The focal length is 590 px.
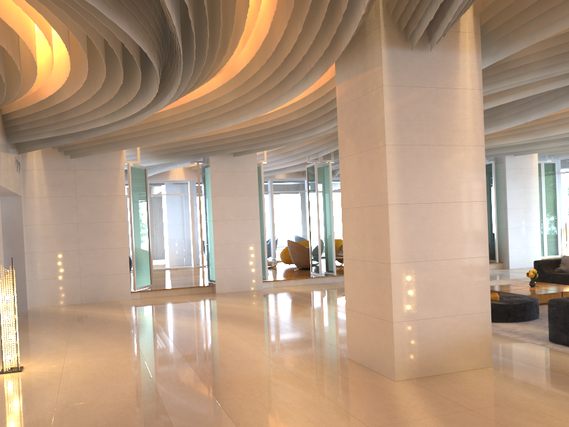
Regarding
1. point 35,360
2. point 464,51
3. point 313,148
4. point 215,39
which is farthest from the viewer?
point 313,148

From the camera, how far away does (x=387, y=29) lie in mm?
6273

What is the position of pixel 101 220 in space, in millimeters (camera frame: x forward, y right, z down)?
(14798, -4475, 187)

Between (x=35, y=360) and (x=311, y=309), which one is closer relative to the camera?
(x=35, y=360)

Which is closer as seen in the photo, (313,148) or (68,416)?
(68,416)

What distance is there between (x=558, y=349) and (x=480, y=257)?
1838mm

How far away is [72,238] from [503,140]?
36.0 ft

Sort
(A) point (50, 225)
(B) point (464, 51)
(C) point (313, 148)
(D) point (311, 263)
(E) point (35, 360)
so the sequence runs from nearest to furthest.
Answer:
1. (B) point (464, 51)
2. (E) point (35, 360)
3. (A) point (50, 225)
4. (C) point (313, 148)
5. (D) point (311, 263)

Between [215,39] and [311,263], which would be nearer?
[215,39]

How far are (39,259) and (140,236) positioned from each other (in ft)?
8.01

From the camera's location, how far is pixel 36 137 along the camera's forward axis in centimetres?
1142

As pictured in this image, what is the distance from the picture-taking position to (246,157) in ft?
51.4

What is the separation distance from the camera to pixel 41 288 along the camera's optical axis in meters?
14.3

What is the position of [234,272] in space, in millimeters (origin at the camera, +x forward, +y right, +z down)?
(15472, -1301, 1535)

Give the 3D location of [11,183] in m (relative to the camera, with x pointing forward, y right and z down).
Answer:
(12.10, -5.40, -0.59)

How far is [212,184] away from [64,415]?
33.1 ft

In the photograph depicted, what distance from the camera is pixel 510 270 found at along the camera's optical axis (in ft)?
58.0

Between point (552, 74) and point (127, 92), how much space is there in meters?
5.90

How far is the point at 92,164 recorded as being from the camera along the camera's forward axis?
14779mm

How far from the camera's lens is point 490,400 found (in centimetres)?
537

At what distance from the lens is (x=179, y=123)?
11.6 metres

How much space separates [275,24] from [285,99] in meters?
1.82

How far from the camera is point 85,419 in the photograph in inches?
216
